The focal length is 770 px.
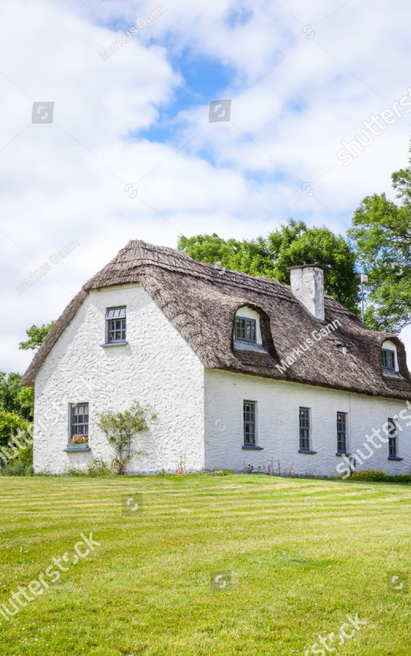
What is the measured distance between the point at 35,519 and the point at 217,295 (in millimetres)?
12548

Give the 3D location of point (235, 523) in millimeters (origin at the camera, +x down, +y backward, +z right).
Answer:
(2978, -11877, 453)

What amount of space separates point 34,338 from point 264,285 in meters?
14.8

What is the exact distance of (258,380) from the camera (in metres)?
22.2

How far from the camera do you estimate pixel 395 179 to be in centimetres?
3211

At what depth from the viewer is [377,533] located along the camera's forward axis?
11.8m

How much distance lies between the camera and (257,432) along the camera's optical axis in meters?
22.1

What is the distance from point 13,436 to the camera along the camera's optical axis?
26.6 metres

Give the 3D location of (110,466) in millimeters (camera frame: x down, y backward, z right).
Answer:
(3851, -21752, -2664)

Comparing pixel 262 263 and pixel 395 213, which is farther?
pixel 262 263

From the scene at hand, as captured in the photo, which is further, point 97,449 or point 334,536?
point 97,449

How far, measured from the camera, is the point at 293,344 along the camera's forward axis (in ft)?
80.9

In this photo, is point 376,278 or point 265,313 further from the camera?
point 376,278

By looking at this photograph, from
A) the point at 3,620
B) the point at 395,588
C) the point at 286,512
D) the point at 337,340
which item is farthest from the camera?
the point at 337,340

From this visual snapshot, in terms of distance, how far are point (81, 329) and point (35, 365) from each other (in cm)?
204

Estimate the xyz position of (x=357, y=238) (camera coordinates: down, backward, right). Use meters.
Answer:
(-3.89, -33.19, 6.56)

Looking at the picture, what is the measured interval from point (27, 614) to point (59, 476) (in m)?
15.2

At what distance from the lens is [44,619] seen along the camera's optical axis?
7015 mm

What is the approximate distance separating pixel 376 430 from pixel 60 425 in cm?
1158

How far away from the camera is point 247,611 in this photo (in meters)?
7.48

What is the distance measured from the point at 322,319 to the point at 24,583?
72.8ft

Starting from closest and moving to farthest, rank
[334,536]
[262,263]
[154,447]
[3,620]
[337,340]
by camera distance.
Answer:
[3,620]
[334,536]
[154,447]
[337,340]
[262,263]

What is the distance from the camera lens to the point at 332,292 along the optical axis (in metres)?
39.2
